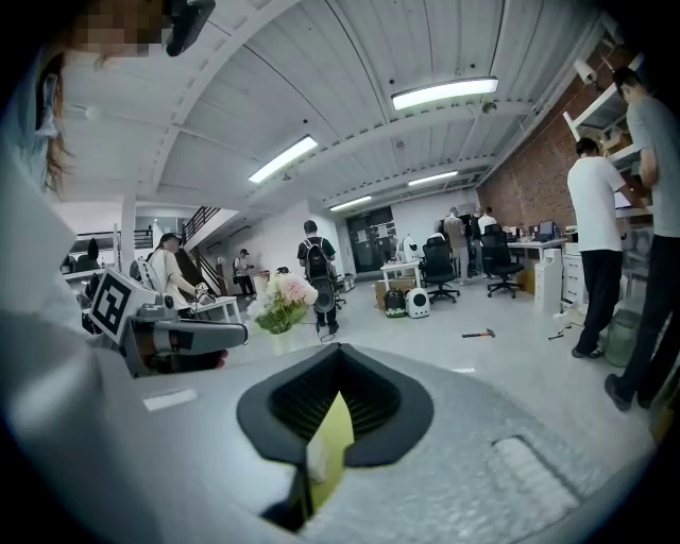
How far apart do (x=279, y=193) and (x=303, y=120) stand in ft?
7.163

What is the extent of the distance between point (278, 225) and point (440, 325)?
4.345 metres

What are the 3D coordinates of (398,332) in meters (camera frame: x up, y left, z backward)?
(-0.782, -0.720, -1.851)

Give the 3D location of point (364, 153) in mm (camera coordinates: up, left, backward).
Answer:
(2144, -452, -2605)

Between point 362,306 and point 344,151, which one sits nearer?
point 344,151

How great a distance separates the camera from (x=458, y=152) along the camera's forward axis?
2612 mm

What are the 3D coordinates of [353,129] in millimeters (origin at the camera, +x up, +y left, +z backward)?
(2040, -184, -1912)

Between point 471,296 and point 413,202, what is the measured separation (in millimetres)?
3493

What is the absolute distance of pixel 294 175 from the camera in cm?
252.1

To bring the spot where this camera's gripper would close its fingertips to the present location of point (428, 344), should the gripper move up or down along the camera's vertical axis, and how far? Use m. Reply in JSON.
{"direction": "down", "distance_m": 0.724}

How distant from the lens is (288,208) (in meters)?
4.177

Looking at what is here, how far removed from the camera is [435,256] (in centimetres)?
267.5

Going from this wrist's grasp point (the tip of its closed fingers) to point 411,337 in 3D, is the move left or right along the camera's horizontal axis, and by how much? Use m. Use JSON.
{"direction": "right", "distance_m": 0.813}

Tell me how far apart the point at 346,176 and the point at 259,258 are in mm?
3330

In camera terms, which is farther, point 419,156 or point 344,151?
point 419,156

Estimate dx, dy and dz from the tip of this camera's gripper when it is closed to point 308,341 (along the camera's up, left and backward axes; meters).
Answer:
(-0.933, 0.425, -1.941)

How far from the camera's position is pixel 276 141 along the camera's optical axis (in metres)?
1.876

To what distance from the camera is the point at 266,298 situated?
32.8cm

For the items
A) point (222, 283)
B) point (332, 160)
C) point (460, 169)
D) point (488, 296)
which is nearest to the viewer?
point (488, 296)

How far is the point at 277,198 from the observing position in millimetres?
3730

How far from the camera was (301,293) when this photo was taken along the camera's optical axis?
1.113 feet

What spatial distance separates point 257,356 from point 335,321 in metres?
1.182

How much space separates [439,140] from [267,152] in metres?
3.049

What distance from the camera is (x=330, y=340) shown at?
78.38 inches

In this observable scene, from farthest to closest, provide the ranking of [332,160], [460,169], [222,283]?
[222,283], [460,169], [332,160]

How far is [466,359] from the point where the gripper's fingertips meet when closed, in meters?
1.608

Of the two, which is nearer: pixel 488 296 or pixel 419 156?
pixel 488 296
